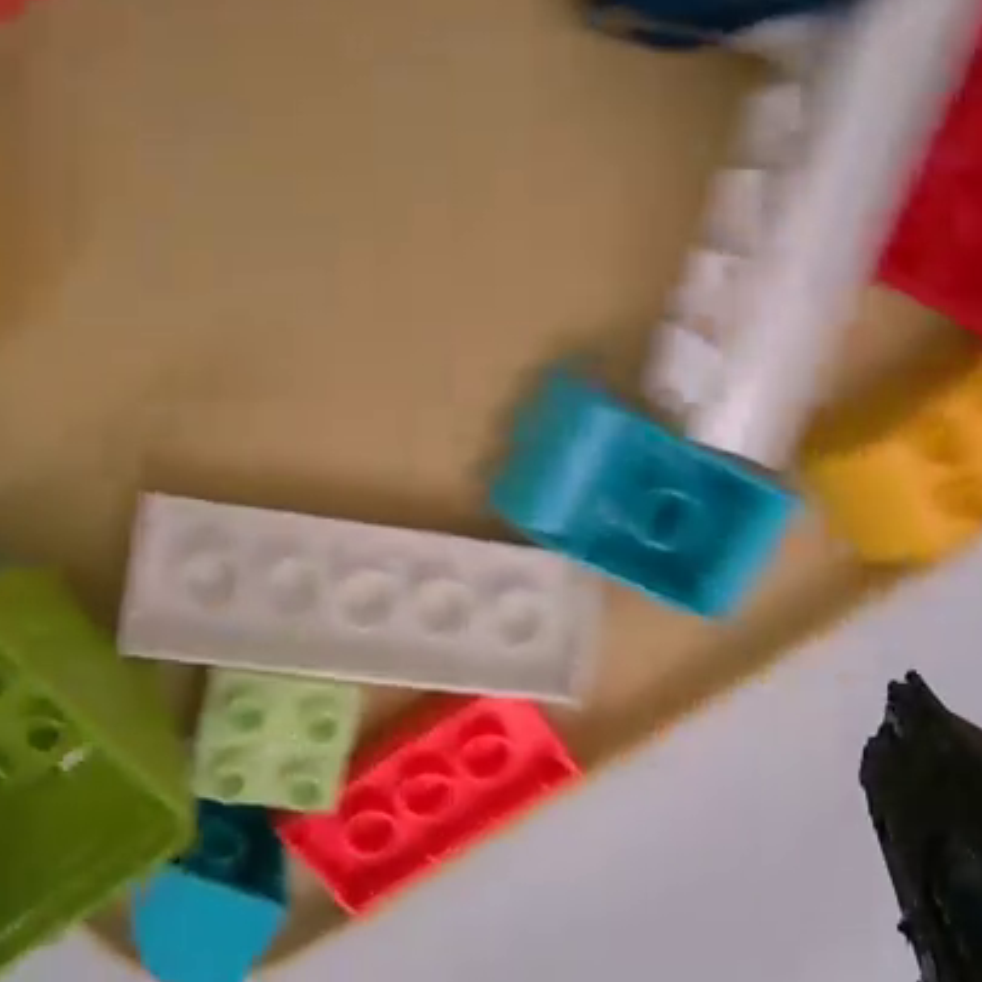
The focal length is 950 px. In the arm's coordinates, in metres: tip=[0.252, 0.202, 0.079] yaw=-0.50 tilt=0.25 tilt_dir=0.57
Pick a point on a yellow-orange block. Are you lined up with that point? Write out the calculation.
Yellow-orange block: pixel (956, 457)
Where the gripper would land: (333, 452)
Error right in the image ≈ 0.129 m
Error up in the image ≈ -0.001 m
Image right, in the arm's axes = (cos(yaw), sin(yaw)) = (cos(-0.50), sin(-0.50)) = (0.878, -0.479)
Image up, in the arm's axes = (-sin(yaw), cos(yaw)) = (0.479, 0.878)
Move = error right · image right + error up · image up = 0.129 · (0.878, -0.479) + (-0.001) · (0.479, 0.878) = (0.113, -0.063) m
New position = tip + move = (0.252, 0.202) + (0.113, -0.063) = (0.365, 0.139) m
Distance to move = √(0.113² + (-0.063)²) = 0.129 m
Lined up (within 0.02 m)? 0.129 ≥ 0.02, so no
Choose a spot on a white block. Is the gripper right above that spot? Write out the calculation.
White block: pixel (355, 597)
Where the gripper would land: (333, 452)
Error right in the image ≈ 0.004 m
Error up in the image ≈ -0.028 m
Image right, in the arm's axes = (cos(yaw), sin(yaw)) = (cos(-0.50), sin(-0.50)) = (0.878, -0.479)
Image up, in the arm's axes = (-sin(yaw), cos(yaw)) = (0.479, 0.878)
Move = error right · image right + error up · image up = 0.004 · (0.878, -0.479) + (-0.028) · (0.479, 0.878) = (-0.010, -0.027) m
New position = tip + move = (0.252, 0.202) + (-0.010, -0.027) = (0.242, 0.175) m
Distance to move = √((-0.010)² + (-0.027)²) = 0.029 m
Lined up (within 0.02 m)? 0.029 ≥ 0.02, so no
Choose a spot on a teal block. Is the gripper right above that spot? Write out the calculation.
Teal block: pixel (641, 488)
Where the gripper would land: (333, 452)
Error right in the image ≈ 0.062 m
Error up in the image ≈ -0.005 m
Image right, in the arm's axes = (cos(yaw), sin(yaw)) = (cos(-0.50), sin(-0.50)) = (0.878, -0.479)
Image up, in the arm's axes = (-sin(yaw), cos(yaw)) = (0.479, 0.878)
Move = error right · image right + error up · image up = 0.062 · (0.878, -0.479) + (-0.005) · (0.479, 0.878) = (0.052, -0.034) m
New position = tip + move = (0.252, 0.202) + (0.052, -0.034) = (0.304, 0.168) m
Distance to move = √(0.052² + (-0.034)²) = 0.062 m
Lined up (within 0.02 m)? 0.062 ≥ 0.02, so no
